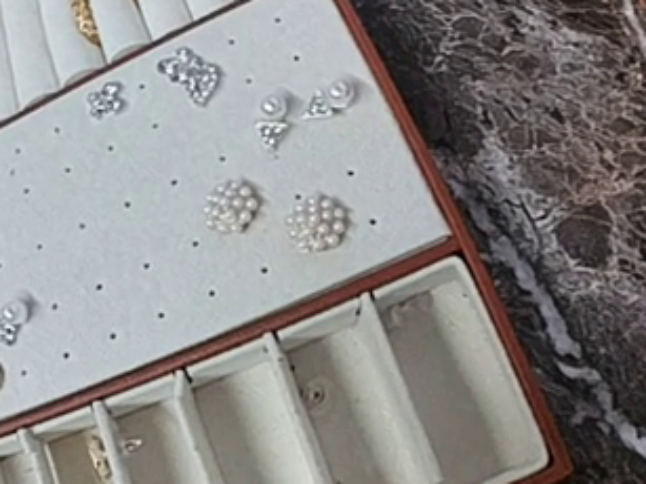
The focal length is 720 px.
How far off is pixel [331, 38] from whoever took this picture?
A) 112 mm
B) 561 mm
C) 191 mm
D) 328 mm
C

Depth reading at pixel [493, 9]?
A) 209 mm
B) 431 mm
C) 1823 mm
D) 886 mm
A

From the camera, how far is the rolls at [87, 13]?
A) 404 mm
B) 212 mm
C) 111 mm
B

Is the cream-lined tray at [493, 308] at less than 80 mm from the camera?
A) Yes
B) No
B

